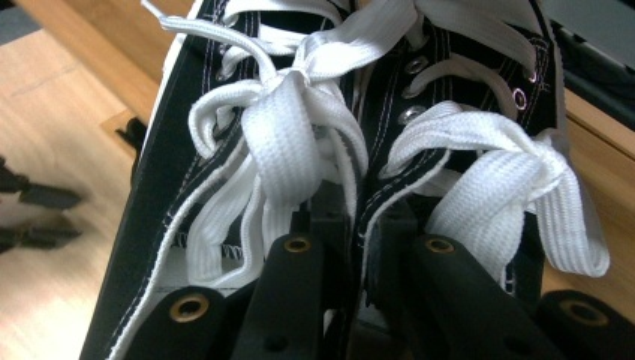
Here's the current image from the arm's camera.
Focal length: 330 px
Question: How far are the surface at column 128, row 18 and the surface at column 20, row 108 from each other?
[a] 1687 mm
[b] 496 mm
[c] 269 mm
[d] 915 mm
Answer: c

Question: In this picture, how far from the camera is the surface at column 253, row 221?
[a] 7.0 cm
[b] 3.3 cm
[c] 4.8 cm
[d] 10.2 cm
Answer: d

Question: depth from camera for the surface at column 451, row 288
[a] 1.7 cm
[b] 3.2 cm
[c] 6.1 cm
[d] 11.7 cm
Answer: c

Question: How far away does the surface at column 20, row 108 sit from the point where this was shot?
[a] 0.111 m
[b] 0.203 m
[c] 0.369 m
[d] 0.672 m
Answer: c

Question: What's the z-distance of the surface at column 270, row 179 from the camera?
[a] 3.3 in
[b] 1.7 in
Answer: a

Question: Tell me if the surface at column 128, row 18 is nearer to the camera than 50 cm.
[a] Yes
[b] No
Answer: a

